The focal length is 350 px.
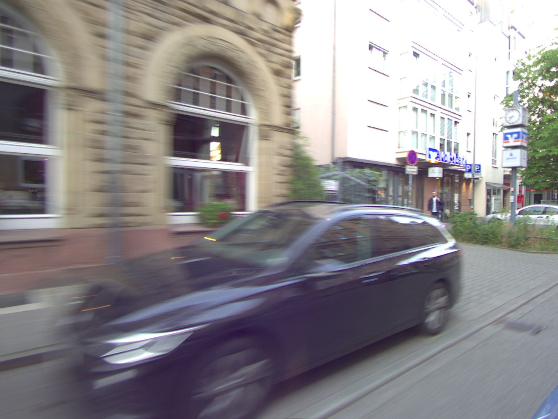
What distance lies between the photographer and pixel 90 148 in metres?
5.06

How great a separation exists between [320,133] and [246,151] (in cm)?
1058

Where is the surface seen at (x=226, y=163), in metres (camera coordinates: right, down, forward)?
(-1.02, -0.85, 6.79)

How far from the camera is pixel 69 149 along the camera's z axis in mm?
4950

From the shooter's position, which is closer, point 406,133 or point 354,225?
point 354,225

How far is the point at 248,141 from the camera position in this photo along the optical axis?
7.29 m

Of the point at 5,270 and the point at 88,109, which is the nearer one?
the point at 5,270

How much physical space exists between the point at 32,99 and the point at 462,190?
2417 centimetres

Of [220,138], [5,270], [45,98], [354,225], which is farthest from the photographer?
[220,138]

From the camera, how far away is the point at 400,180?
19141mm

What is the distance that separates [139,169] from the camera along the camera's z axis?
5.46m

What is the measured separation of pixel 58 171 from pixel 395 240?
470cm

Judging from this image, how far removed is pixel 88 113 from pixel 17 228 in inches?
69.7

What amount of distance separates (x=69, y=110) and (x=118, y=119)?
60 centimetres

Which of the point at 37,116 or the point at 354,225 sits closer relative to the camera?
the point at 354,225

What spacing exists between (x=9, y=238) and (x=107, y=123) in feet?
6.21

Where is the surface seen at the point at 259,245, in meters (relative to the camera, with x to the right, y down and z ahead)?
(-0.24, 0.43, 4.28)

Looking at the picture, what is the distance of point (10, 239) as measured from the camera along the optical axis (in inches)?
176

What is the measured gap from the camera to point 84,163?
502cm

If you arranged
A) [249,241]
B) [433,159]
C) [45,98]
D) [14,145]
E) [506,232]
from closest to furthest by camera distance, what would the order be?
[249,241], [14,145], [45,98], [506,232], [433,159]

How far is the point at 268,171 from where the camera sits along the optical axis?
7019mm

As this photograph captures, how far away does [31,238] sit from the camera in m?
4.60

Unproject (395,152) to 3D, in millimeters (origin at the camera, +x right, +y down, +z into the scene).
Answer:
(6231, -2908, 18188)
